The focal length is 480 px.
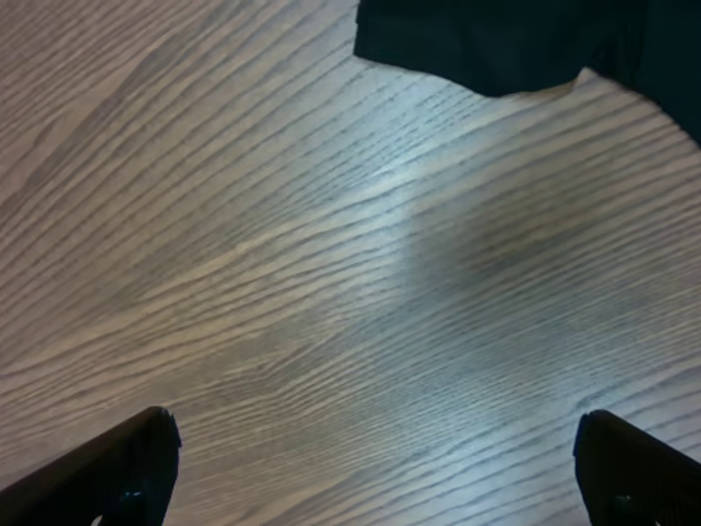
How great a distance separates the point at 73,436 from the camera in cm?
35.5

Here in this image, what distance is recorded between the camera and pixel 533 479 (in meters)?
0.280

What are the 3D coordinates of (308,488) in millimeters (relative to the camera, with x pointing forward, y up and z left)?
(318, -151, 27)

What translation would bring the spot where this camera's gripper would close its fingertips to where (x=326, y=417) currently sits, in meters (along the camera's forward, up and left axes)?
(0.208, -0.064, 0.020)

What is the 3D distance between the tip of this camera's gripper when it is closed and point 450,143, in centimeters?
18.7

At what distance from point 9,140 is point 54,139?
0.034 m

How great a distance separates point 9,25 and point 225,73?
14.1 centimetres

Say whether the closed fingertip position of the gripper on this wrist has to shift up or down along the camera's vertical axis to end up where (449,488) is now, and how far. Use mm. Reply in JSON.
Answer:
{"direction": "down", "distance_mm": 108}

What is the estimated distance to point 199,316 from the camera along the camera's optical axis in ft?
1.008

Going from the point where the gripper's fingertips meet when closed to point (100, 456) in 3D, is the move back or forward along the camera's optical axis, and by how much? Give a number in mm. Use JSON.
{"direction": "back", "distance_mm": 22}

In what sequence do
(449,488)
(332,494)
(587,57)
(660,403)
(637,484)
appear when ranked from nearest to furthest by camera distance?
(637,484) < (587,57) < (660,403) < (449,488) < (332,494)

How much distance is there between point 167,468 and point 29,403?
1.104ft

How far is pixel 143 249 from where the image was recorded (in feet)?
1.001

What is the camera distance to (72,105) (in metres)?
0.294

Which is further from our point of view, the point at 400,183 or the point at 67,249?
the point at 67,249

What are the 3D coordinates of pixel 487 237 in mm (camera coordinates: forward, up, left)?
(254, 14, -74)

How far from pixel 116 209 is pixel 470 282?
0.222 metres

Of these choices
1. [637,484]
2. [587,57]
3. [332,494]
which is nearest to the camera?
[637,484]

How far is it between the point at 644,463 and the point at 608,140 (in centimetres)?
20.2

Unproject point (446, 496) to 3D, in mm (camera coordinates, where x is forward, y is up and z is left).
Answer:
(296, -148, -61)

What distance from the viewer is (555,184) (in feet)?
0.786

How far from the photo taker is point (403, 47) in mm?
235

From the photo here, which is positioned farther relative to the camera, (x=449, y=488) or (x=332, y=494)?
(x=332, y=494)

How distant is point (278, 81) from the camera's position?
0.261m

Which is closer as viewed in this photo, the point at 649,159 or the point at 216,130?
the point at 649,159

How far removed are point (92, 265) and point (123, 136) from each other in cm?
8.8

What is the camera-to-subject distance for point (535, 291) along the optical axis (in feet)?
0.835
